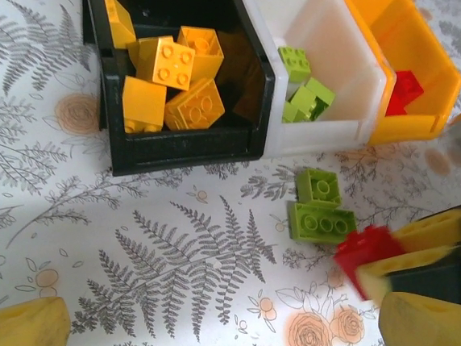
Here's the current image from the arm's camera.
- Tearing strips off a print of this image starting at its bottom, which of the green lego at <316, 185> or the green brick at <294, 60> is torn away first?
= the green lego
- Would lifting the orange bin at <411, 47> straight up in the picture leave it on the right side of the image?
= yes
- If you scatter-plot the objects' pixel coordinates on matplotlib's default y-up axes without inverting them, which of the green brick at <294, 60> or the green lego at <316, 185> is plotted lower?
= the green brick
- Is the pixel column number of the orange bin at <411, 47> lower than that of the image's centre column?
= no
